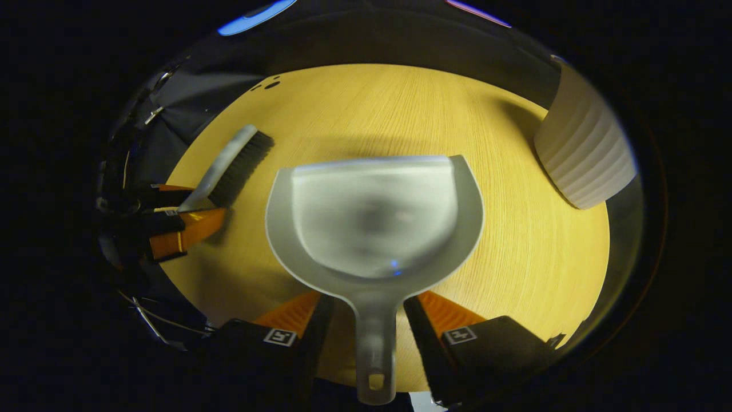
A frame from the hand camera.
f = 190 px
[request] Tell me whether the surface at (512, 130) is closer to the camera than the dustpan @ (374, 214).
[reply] No.
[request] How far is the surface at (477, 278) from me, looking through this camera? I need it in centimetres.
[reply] Somewhere near 14.8 cm.
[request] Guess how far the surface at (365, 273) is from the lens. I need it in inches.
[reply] 5.9 in from the camera.
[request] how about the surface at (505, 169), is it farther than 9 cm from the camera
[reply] Yes.
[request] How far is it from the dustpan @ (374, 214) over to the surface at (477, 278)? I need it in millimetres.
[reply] Roughly 129 mm in a straight line.
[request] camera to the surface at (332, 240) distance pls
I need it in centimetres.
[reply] Roughly 16.0 cm.
